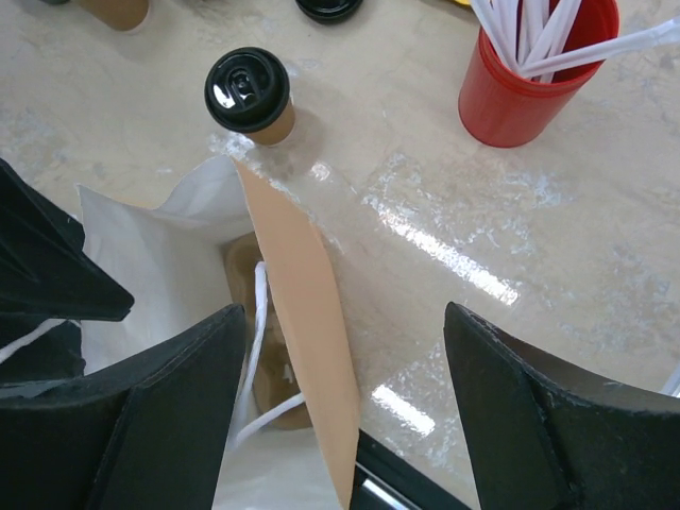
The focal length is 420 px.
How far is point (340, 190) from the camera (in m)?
0.500
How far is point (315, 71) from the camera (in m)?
0.513
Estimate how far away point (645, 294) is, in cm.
45.0
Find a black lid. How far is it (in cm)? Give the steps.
Pixel: (247, 84)
Edges: (216, 120), (277, 60)
Size in the image = sqrt((277 - 216)**2 + (120 - 60)**2) = 86 px
Actual size ~ 8.7 cm
Distance from the camera = focal length * actual size / size in the image = 420 * 8.7 / 86 = 42.5 cm
